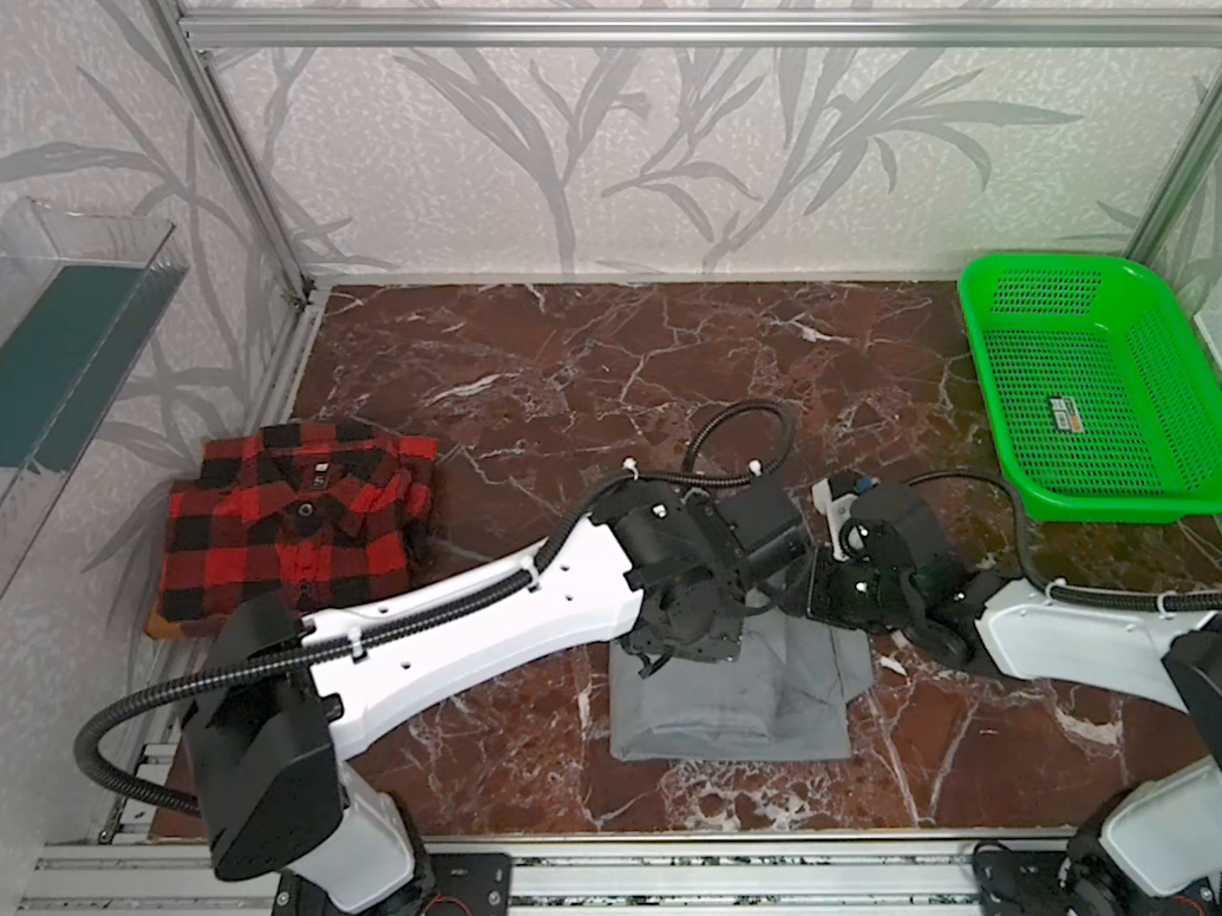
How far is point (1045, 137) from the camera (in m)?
1.123
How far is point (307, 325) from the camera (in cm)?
123.1
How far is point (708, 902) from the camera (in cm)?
77.0
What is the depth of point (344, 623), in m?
0.439
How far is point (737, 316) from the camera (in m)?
1.212
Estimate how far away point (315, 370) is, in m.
1.161
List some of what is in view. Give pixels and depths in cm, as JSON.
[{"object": "green plastic basket", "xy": [1103, 406], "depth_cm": 110.9}, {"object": "aluminium front rail", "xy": [65, 901], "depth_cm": 76.9}, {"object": "red black plaid folded shirt", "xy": [279, 505], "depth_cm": 90.9}]
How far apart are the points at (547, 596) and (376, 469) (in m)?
0.529
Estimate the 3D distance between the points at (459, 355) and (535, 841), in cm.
59.9
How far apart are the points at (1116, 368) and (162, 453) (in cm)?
117.5
